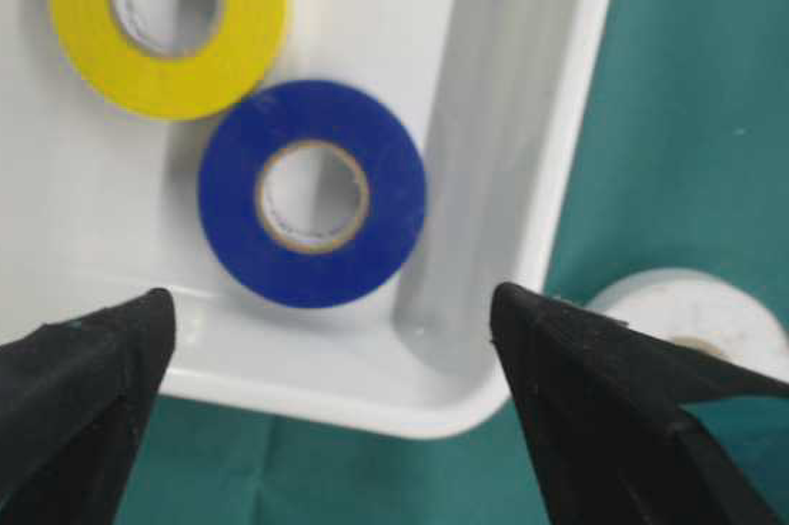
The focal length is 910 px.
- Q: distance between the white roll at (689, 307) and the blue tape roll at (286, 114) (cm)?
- Approximately 15 centimeters
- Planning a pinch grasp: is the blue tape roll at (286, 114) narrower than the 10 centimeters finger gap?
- Yes
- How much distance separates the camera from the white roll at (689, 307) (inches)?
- Approximately 12 inches
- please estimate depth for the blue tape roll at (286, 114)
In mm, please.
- Approximately 285 millimeters
